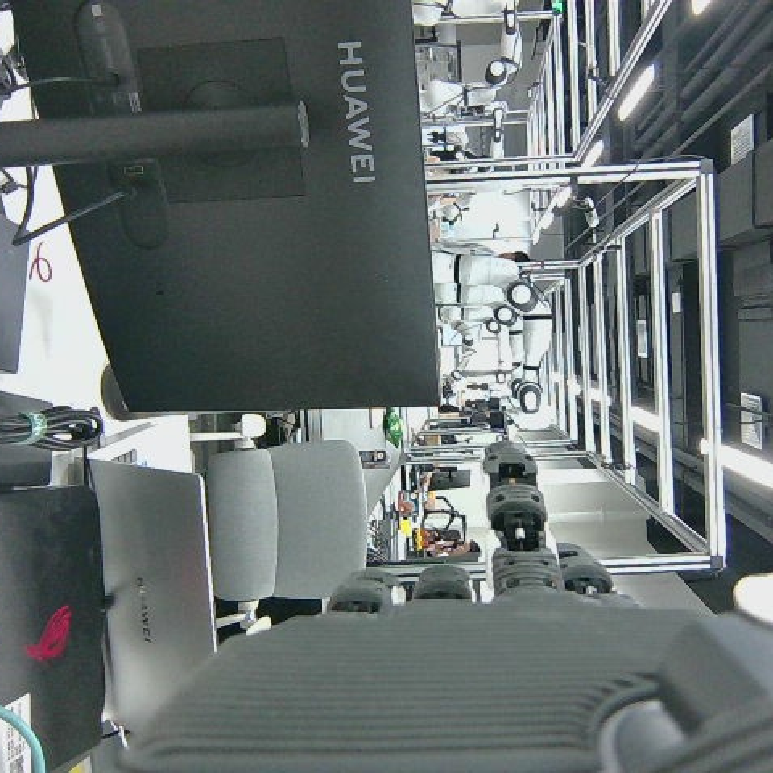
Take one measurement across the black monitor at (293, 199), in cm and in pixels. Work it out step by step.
Physical span ~ 31.8 cm
Opposite edges: (65, 209), (423, 194)
Apparent span = sqrt((423 - 65)**2 + (209 - 194)**2) = 358 px
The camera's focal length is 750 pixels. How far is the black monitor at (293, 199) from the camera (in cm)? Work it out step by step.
Depth = focal length * physical span / apparent span = 750 * 31.8 / 358 = 66.6 cm
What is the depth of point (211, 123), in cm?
54.2
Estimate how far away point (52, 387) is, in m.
0.751
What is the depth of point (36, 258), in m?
0.740
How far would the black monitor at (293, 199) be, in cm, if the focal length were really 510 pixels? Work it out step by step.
Depth = focal length * physical span / apparent span = 510 * 31.8 / 358 = 45.3 cm
